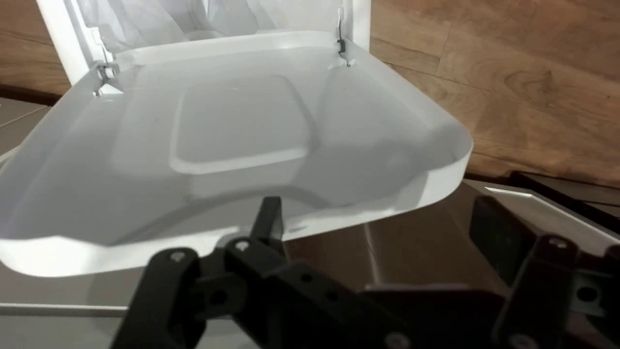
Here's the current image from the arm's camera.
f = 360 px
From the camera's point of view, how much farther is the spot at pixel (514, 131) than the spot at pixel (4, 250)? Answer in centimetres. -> 105 cm
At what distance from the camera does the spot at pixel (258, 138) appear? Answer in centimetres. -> 27 cm
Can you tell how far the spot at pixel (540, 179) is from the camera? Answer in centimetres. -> 123 cm
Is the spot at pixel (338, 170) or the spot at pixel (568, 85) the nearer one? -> The spot at pixel (338, 170)
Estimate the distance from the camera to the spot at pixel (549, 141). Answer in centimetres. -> 126 cm
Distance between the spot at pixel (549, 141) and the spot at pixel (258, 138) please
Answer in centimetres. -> 133 cm
